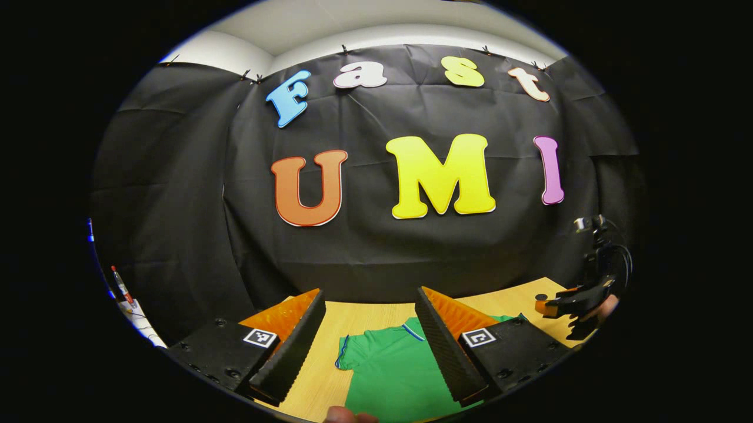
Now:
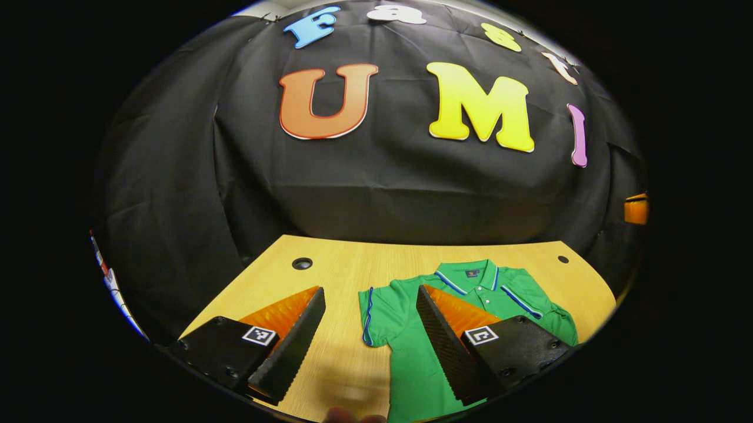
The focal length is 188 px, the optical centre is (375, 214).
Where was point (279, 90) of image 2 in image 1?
[272, 177]
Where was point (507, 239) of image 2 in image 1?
[480, 291]
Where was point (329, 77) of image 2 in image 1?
[309, 165]
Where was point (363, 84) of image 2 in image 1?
[336, 173]
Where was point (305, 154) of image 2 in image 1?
[299, 237]
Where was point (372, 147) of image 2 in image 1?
[349, 231]
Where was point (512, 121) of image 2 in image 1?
[470, 186]
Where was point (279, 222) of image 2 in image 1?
[286, 287]
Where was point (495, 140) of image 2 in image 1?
[453, 209]
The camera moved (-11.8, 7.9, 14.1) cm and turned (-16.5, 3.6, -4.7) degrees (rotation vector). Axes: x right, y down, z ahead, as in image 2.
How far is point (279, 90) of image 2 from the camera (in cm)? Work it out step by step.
In image 1: (272, 177)
Lens distortion: too large to triangulate
Depth by eye ≈ 42.0 cm
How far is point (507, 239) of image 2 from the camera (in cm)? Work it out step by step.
In image 1: (480, 291)
Lens distortion: too large to triangulate
Depth by eye ≈ 51.6 cm
